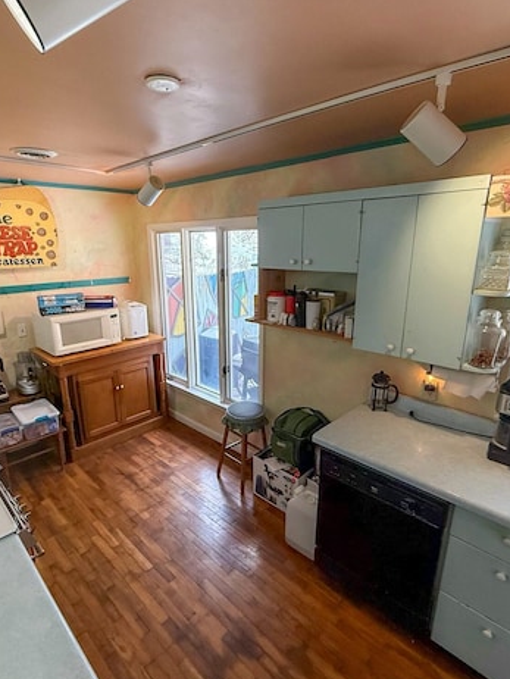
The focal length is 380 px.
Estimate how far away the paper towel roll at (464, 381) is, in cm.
182.5
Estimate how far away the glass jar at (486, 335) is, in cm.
176.8
